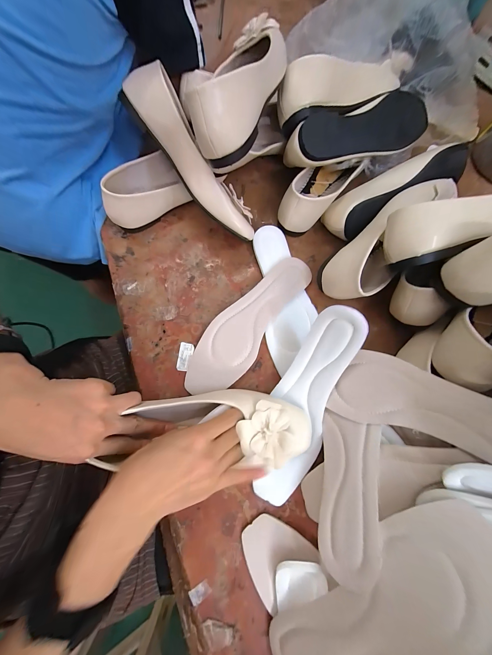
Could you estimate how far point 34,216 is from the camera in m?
0.346

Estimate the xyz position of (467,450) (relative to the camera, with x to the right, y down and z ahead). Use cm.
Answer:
(20.5, 11.4, 20.9)

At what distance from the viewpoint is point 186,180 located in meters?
0.302

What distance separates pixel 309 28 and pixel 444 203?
441 millimetres

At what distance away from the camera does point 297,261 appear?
0.351 metres

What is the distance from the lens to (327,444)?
0.270m

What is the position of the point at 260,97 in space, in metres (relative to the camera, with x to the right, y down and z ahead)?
(0.016, -0.269, 0.264)

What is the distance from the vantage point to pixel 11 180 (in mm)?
304

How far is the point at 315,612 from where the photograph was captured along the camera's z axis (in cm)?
21.9

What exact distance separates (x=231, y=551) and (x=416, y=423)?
255 mm

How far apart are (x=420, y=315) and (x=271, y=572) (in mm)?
352

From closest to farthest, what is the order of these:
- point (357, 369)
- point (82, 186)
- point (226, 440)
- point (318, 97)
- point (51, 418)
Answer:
point (51, 418) < point (226, 440) < point (357, 369) < point (318, 97) < point (82, 186)

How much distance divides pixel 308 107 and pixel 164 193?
9.30 inches

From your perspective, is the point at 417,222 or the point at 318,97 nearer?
the point at 417,222

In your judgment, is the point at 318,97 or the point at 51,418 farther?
the point at 318,97

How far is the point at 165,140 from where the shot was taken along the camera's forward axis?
0.303 meters

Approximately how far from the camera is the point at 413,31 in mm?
353

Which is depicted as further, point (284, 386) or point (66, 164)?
point (66, 164)

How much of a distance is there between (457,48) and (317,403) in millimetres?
617

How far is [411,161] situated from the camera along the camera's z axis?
343mm

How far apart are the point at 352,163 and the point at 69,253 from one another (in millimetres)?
506

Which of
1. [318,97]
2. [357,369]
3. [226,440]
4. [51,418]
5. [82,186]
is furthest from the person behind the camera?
[82,186]

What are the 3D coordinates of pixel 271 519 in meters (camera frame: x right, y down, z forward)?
(0.031, 0.230, 0.270)
